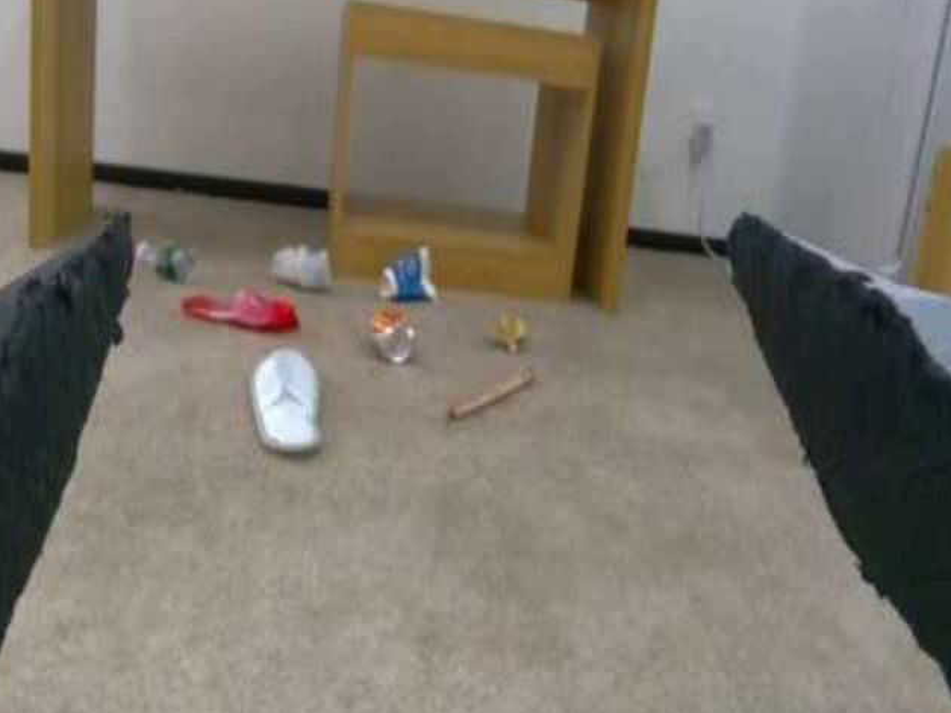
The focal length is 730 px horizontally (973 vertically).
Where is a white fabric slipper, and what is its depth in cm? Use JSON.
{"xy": [285, 382], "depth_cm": 110.9}
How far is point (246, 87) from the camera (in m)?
2.199
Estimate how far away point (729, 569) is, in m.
0.886
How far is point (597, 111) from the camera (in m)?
1.823
